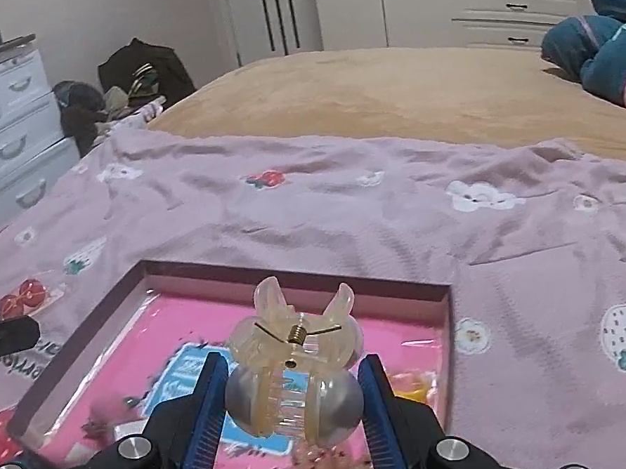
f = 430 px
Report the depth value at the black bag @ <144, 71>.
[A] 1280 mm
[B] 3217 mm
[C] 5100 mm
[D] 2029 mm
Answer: D
